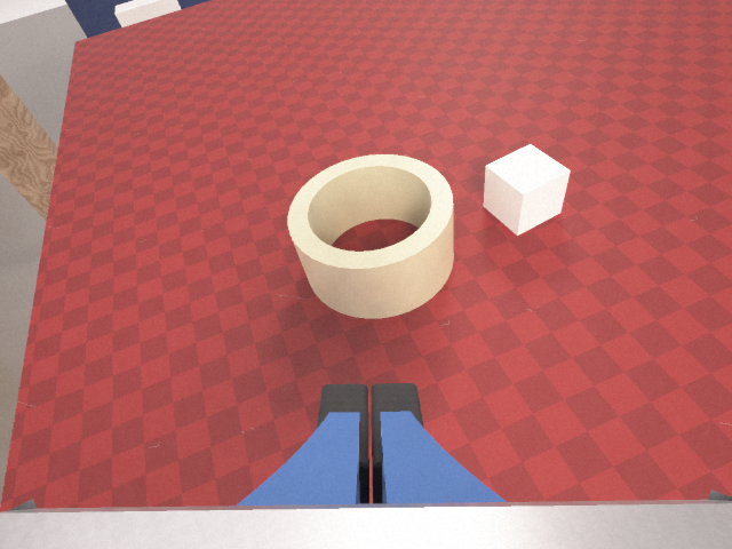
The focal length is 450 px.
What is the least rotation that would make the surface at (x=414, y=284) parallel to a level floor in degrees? ~90°
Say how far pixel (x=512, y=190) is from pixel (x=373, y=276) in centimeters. ~11.0 centimetres
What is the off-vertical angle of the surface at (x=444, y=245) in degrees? ~0°
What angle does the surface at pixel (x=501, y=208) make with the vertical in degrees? ~0°
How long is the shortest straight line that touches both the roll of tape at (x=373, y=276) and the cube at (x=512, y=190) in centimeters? ~3.6 centimetres
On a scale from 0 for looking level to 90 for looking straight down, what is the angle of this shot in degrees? ~49°
